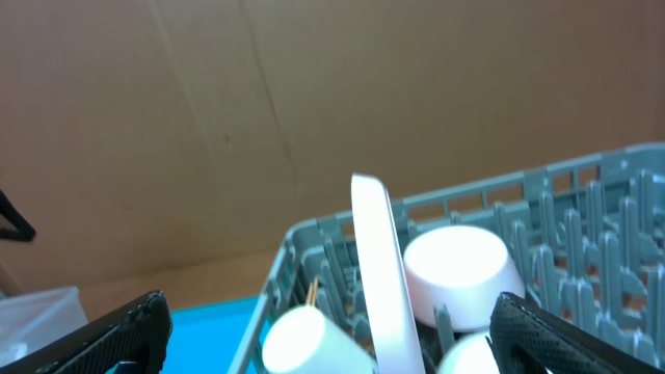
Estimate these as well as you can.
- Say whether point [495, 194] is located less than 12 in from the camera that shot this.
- No.
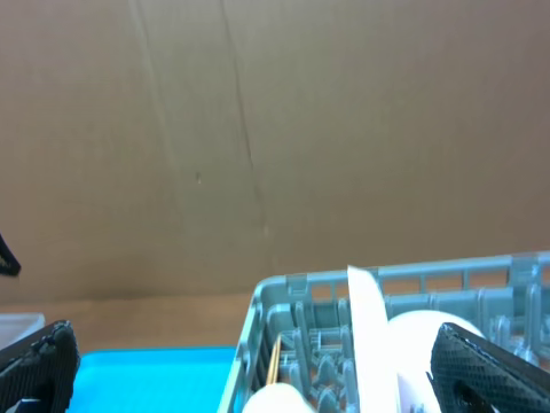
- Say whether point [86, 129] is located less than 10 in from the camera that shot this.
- No.
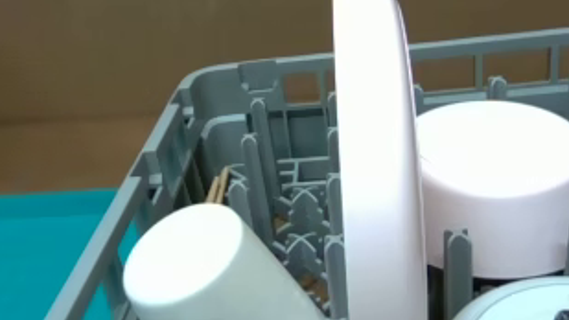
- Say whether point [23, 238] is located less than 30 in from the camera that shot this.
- Yes.
